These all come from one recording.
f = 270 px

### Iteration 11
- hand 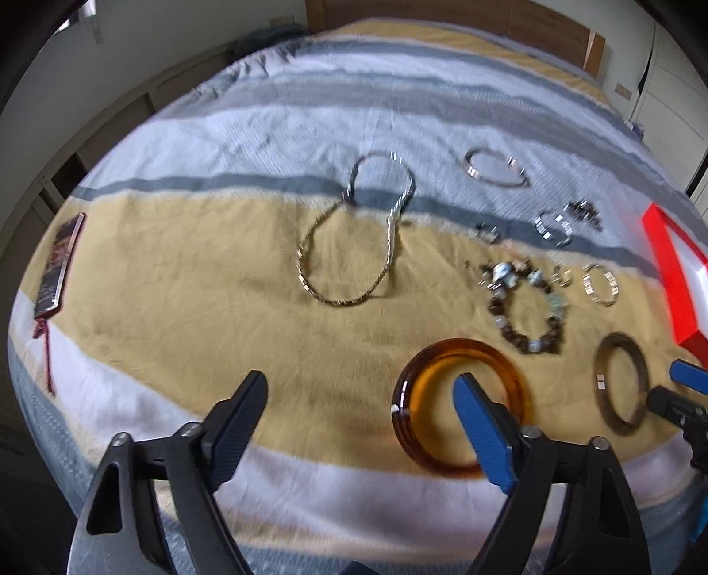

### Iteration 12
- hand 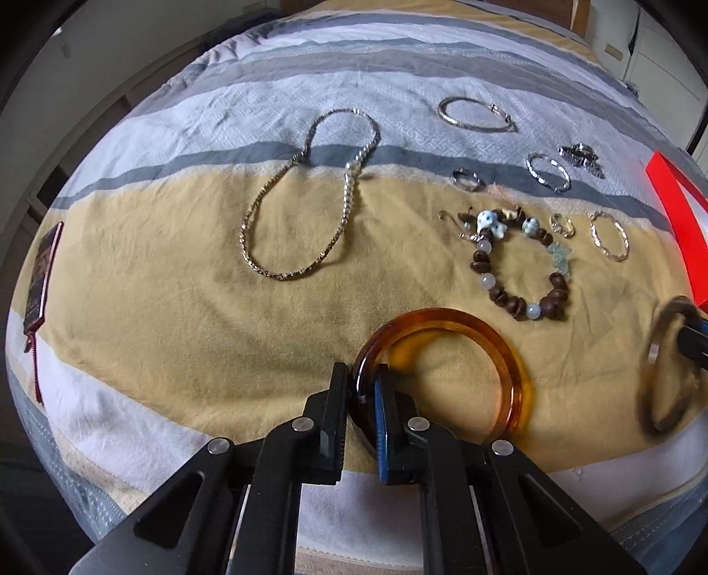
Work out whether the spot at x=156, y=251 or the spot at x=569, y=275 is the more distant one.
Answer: The spot at x=156, y=251
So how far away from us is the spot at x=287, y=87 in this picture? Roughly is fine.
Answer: About 23 centimetres
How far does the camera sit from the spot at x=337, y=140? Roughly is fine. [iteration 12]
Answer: About 17 centimetres
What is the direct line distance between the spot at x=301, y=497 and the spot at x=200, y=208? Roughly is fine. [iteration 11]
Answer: About 22 centimetres
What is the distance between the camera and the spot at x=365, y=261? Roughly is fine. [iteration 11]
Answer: About 17 centimetres
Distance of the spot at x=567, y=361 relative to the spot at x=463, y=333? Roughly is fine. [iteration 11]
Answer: About 8 centimetres
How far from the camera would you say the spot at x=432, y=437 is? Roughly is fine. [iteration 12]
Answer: About 7 centimetres
